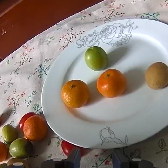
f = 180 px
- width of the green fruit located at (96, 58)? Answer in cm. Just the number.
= 3.1
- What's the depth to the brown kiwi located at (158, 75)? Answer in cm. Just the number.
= 17.3
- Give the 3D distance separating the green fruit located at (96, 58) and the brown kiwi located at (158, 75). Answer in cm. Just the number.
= 8.4
